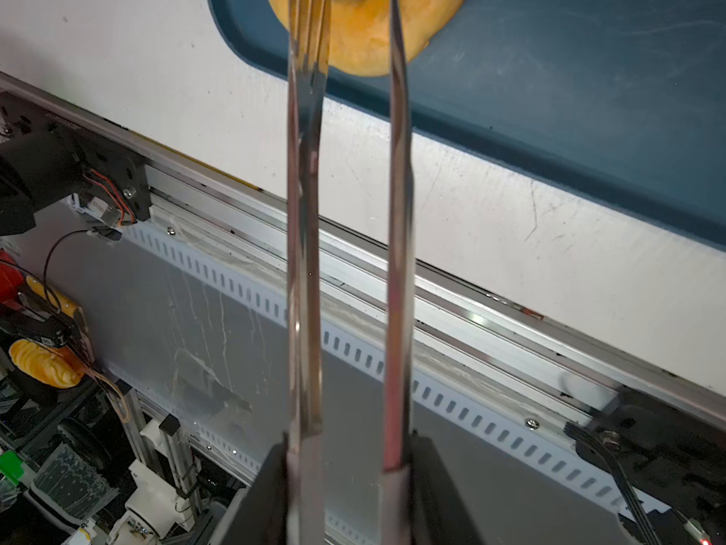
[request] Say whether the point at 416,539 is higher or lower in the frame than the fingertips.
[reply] lower
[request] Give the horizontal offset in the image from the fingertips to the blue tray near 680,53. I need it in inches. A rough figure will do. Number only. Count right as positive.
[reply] 5
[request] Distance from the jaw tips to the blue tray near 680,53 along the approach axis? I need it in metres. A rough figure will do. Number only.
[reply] 0.11
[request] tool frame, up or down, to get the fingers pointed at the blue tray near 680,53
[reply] up
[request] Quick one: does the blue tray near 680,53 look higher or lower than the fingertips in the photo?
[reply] higher
